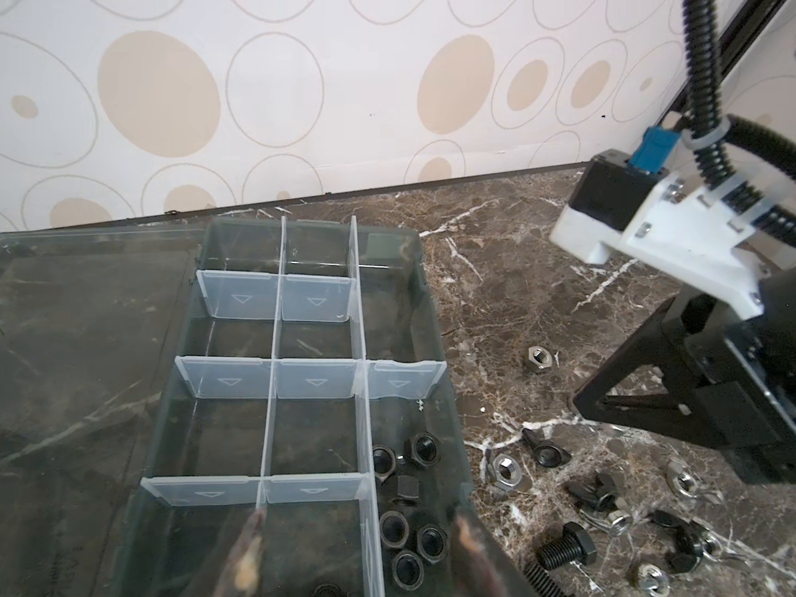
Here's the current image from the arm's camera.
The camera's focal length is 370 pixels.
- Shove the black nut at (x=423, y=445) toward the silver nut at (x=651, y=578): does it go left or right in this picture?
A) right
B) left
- A
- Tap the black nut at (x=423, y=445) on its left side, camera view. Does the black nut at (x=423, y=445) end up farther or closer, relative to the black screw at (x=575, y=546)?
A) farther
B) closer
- B
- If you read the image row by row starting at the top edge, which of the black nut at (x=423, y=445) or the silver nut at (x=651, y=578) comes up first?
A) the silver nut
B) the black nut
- B
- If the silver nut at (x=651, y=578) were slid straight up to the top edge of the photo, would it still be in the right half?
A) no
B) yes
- B
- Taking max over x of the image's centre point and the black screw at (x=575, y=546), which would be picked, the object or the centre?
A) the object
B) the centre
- A
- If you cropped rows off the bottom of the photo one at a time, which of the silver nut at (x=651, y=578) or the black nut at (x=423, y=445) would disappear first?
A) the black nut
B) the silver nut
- B
